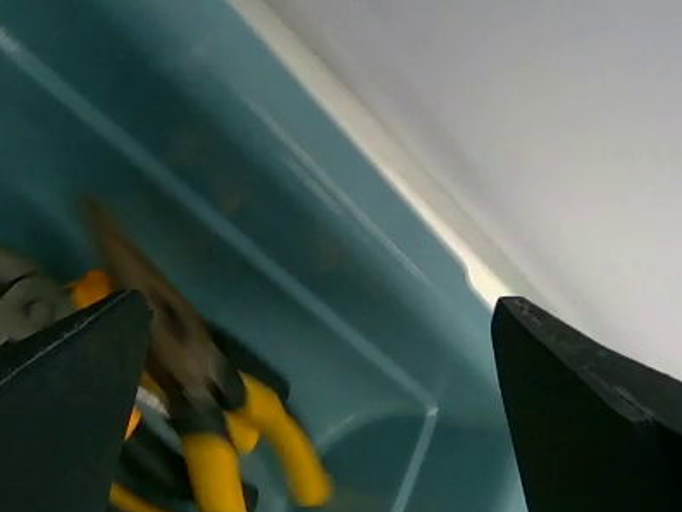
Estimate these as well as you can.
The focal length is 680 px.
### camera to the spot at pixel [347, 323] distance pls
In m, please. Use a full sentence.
In camera coordinates, the spot at pixel [347, 323] has a depth of 0.225 meters.

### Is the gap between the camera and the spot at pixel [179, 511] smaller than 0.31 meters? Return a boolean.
true

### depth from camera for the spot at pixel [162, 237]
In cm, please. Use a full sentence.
The camera is separated from the spot at pixel [162, 237] by 20.0 centimeters.

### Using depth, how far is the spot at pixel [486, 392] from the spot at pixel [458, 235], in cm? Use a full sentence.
The distance separating the spot at pixel [486, 392] and the spot at pixel [458, 235] is roughly 14.8 centimeters.

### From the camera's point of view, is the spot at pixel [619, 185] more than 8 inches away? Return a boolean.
true

